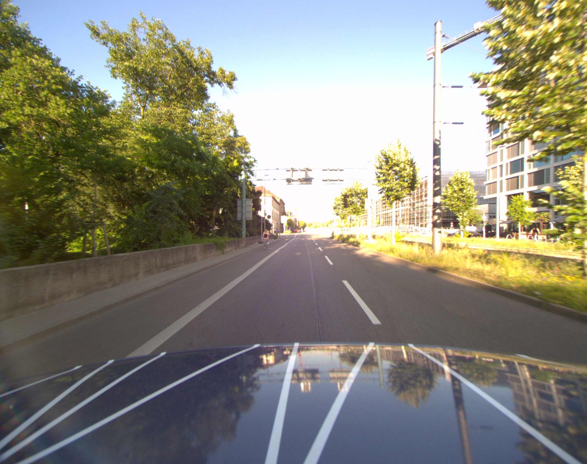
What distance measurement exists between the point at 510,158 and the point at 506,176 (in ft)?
10.9

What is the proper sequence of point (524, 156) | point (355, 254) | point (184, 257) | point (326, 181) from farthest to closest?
point (524, 156) > point (326, 181) > point (355, 254) > point (184, 257)

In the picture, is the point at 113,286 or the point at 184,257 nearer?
the point at 113,286

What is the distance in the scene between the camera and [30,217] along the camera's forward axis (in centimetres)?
600

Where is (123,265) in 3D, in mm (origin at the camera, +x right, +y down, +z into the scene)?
(-4579, 904, 6051)

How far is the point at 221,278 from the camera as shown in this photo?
7.69 m

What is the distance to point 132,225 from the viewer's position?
1006 cm

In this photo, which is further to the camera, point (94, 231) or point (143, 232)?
point (143, 232)

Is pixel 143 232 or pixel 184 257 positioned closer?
pixel 184 257

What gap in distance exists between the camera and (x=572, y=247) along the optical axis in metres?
4.49

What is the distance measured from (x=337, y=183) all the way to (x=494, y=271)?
14.3 meters

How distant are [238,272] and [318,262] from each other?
4002mm

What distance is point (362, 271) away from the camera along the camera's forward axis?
8319mm

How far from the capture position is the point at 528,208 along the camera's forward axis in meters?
31.6

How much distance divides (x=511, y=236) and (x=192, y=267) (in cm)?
4787

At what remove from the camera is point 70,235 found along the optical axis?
22.2 feet

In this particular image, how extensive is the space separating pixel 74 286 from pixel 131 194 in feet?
26.1

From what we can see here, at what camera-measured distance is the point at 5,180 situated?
546 cm

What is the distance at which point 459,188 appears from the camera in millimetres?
23069

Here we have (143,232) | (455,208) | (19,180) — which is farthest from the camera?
(455,208)

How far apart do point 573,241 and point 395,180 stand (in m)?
10.5

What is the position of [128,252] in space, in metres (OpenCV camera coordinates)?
(-7.16, 0.88, 9.74)

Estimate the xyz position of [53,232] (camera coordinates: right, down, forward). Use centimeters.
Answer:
(-665, 1, 625)
